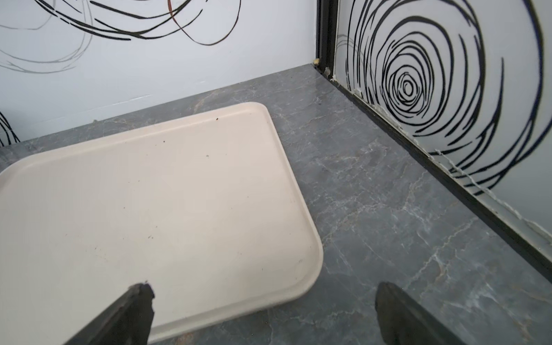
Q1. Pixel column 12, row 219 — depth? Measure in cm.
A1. about 25.6 centimetres

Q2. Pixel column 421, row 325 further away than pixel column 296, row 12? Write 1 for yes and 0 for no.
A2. 0

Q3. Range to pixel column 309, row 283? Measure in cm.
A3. about 17.1 centimetres

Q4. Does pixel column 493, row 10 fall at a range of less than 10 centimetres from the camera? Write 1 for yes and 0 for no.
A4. 0

